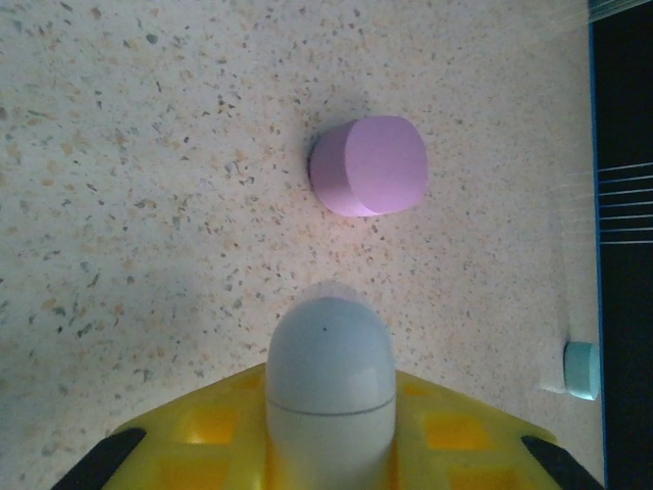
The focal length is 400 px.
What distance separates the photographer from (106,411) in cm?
11.0

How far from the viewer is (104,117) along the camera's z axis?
11.2 centimetres

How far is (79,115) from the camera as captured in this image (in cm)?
10.7

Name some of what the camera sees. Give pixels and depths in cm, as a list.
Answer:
- white case [330,373]: 5.8 cm
- purple case [369,165]: 15.6 cm

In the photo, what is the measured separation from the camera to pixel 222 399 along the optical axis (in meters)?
0.07

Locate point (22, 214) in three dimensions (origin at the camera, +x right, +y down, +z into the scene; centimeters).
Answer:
(-7.6, -0.7, 9.8)

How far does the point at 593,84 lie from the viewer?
589 mm

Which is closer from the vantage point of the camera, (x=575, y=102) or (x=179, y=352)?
(x=179, y=352)

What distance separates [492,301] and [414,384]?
239 millimetres

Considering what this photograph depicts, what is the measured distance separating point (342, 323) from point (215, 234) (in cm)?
8.5

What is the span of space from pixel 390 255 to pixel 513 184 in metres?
0.18

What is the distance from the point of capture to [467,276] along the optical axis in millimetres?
266

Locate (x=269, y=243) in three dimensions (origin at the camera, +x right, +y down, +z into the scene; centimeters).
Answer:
(-2.1, 0.0, 15.2)

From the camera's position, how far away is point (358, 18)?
0.633 ft

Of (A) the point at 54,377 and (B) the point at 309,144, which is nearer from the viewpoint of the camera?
(A) the point at 54,377

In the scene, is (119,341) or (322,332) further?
(119,341)

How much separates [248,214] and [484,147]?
21.4 cm

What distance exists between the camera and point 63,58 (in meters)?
0.10
